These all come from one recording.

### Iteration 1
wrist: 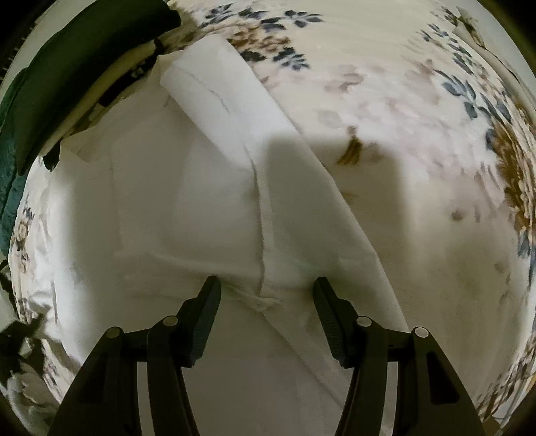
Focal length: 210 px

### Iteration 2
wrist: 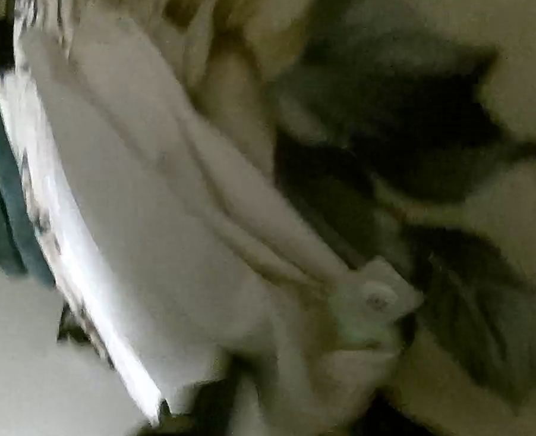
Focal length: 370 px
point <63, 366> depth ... 1626 mm.
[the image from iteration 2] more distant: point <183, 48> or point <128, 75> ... Point <128, 75>.
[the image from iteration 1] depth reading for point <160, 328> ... 61 mm.
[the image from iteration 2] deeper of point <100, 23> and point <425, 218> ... Point <100, 23>.
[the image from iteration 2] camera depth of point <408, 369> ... 89 mm.
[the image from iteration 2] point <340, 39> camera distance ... 64 mm.
